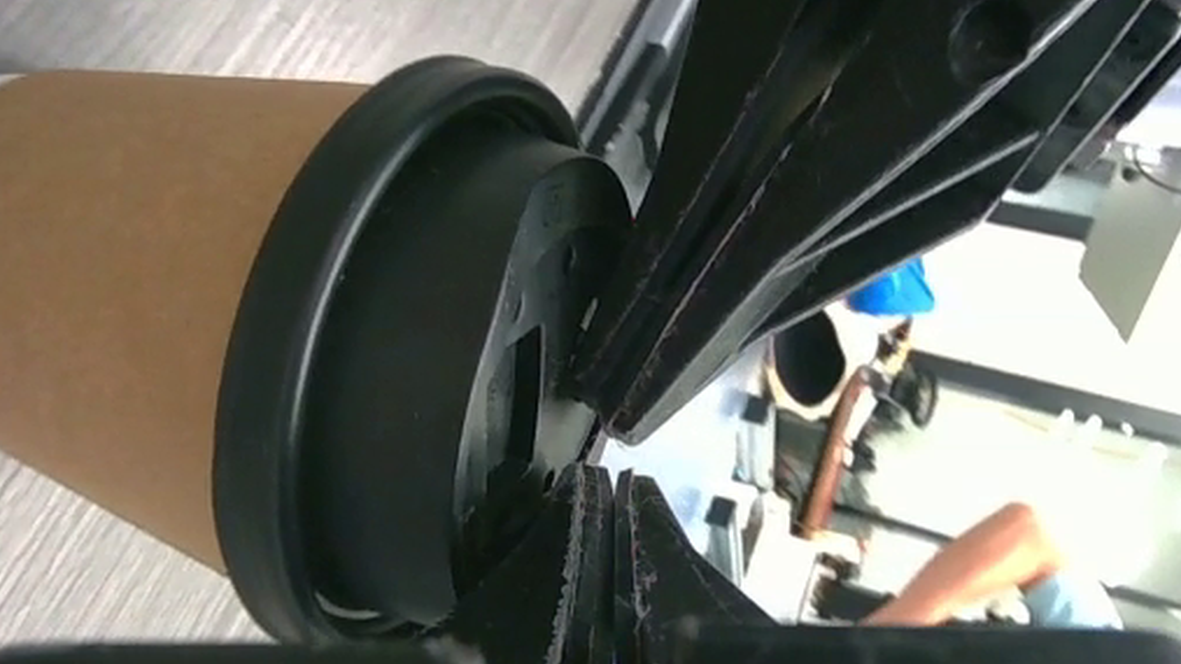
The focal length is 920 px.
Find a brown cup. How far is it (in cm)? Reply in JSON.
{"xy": [75, 227], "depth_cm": 11.2}
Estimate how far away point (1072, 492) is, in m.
4.080
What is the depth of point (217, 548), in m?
0.114
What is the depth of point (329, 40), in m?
0.223
